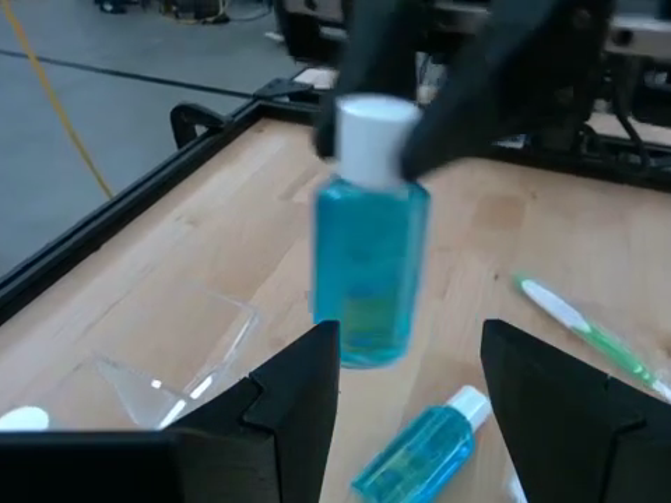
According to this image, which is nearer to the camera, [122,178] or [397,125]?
[397,125]

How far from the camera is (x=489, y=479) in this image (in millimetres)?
242

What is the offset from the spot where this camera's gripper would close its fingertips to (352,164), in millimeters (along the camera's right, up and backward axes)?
(-13, 43, -13)

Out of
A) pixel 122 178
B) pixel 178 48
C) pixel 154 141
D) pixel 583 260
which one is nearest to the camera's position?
pixel 583 260

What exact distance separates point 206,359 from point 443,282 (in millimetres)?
186

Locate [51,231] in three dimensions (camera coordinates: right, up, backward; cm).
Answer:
(-108.3, 7.7, -179.7)

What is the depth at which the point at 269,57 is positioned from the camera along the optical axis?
10.221 ft

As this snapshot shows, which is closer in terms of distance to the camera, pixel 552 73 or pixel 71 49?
pixel 552 73

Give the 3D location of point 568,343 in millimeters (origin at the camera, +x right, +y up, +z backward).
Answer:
(164, -65, -307)

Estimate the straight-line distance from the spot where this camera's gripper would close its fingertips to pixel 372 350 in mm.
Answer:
44

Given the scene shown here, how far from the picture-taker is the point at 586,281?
1.151 ft

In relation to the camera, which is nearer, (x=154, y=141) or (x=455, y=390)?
(x=455, y=390)

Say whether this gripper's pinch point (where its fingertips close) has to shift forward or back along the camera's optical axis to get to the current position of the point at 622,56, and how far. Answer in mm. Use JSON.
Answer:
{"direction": "forward", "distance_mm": 31}

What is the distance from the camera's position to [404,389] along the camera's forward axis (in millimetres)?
289

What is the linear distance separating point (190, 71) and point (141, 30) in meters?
1.084

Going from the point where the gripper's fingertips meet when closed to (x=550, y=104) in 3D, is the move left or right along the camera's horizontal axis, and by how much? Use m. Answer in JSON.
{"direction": "right", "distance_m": 0.053}

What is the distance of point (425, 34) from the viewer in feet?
0.542

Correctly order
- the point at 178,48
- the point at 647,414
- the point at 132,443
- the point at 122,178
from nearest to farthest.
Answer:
the point at 132,443
the point at 647,414
the point at 122,178
the point at 178,48

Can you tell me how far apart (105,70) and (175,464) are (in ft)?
11.664

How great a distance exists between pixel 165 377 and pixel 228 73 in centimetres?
294.7

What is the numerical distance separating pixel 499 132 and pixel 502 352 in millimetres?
74

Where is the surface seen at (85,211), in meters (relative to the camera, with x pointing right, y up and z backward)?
(-0.998, 0.160, -1.882)

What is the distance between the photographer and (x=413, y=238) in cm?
13.3

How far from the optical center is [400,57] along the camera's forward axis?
0.491ft

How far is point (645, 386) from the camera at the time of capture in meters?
0.278

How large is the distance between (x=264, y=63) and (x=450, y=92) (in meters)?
3.193

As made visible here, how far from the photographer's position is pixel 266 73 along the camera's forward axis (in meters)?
2.907
